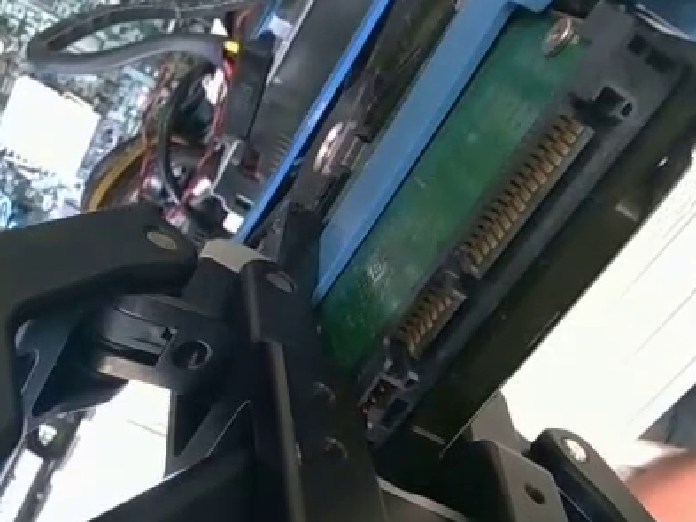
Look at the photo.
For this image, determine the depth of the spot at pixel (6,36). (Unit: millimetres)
351 millimetres

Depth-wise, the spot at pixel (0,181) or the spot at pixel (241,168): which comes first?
the spot at pixel (241,168)

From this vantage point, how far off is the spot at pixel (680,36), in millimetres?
86 millimetres

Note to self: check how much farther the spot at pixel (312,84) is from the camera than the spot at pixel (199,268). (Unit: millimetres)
114 millimetres

